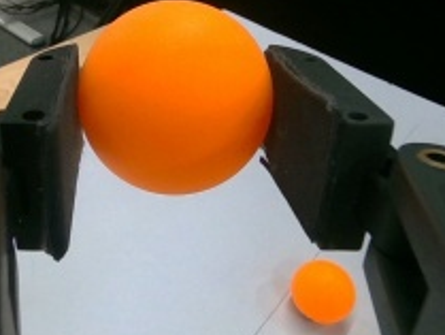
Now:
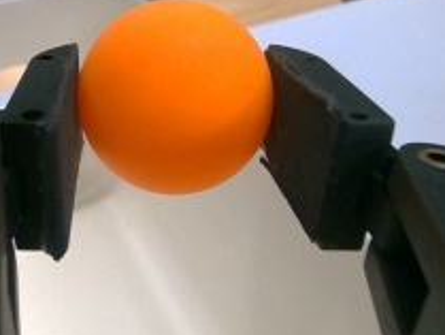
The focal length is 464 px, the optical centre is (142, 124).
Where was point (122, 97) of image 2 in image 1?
moved
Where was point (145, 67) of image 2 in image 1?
moved
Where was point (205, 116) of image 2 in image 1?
moved
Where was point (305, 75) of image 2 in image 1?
on the gripper
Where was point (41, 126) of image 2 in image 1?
on the gripper
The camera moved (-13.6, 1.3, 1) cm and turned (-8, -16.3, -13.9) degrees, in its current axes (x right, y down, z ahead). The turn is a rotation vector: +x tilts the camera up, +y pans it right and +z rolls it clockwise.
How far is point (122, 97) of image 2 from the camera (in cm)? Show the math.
Match in image 1: it moved, so can't triangulate
Estimated depth ≈ 9.8 cm
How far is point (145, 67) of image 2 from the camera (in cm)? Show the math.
Match in image 1: it moved, so can't triangulate
Estimated depth ≈ 9.7 cm
